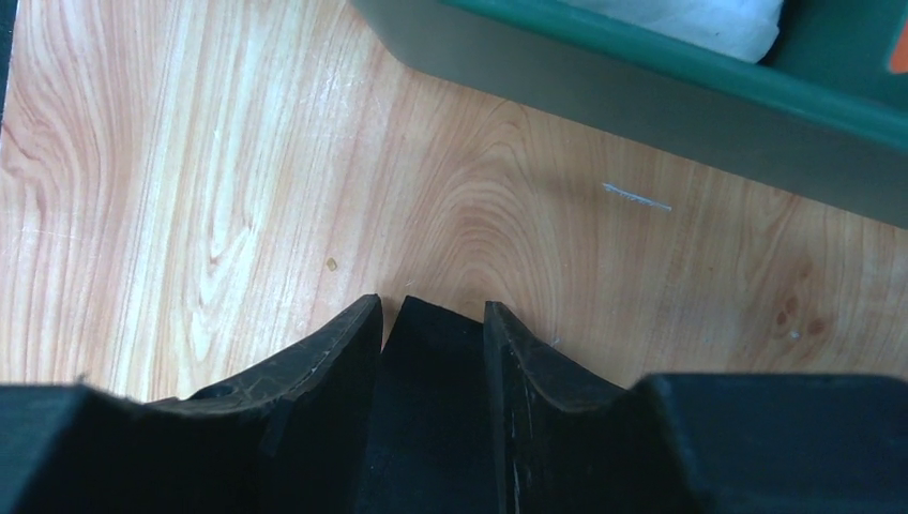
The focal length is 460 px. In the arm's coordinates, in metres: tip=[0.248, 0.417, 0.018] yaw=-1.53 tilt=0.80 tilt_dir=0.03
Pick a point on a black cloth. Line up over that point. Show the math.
Black cloth: pixel (429, 386)
Going straight down, the gripper lands at: (431, 307)
Error right in the image: about -0.001 m
Error up in the image: about -0.027 m
Image right, in the arm's axes = (cos(yaw), sin(yaw)) = (cos(-1.53), sin(-1.53)) = (0.041, -0.999)
Image up, in the arm's axes = (-sin(yaw), cos(yaw)) = (0.999, 0.041)
Move = error right * image right + error up * image up = -0.001 * (0.041, -0.999) + (-0.027) * (0.999, 0.041) = (-0.027, 0.000) m
Target = tip + move = (0.248, 0.417) + (-0.027, 0.000) = (0.221, 0.417) m
Length of the move = sqrt((-0.027)^2 + 0.000^2) = 0.027 m
Lined up before moving (within 0.02 m)? 0.027 >= 0.02, so no
